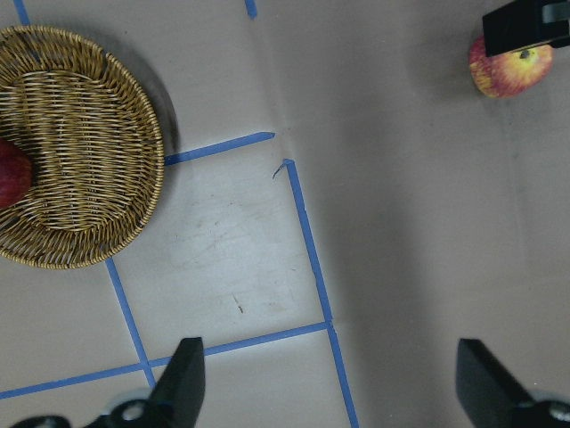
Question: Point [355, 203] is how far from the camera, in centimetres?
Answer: Approx. 47.1 cm

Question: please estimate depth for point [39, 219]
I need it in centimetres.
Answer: Approx. 47.5 cm

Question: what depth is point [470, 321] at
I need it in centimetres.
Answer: Approx. 50.0 cm

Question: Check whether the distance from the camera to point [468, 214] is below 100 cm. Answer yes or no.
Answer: Yes

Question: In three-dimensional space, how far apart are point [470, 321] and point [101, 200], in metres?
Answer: Approx. 0.456 m

